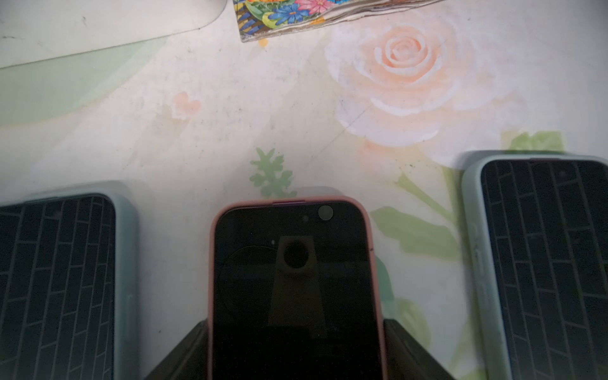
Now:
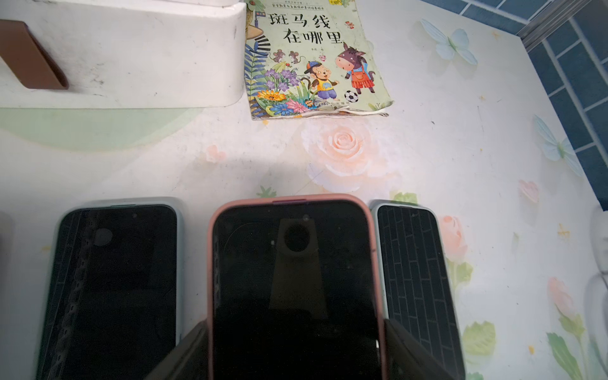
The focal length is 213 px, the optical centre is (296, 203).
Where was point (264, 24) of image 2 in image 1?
out of view
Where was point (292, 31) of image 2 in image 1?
out of view
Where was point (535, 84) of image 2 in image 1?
out of view
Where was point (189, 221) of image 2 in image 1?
[148, 215]
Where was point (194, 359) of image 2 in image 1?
on the gripper
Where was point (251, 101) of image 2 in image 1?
[239, 11]
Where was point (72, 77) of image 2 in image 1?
out of view
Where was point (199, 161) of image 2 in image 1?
[161, 119]
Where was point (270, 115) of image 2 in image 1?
[269, 28]
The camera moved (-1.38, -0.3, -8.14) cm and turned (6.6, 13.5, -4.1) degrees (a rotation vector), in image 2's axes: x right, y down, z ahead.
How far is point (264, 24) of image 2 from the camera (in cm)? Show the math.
Match in image 1: out of view, so can't triangulate
Depth by eye: about 24.8 cm
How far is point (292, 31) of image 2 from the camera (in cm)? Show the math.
Match in image 1: out of view, so can't triangulate
Depth by eye: about 25.6 cm
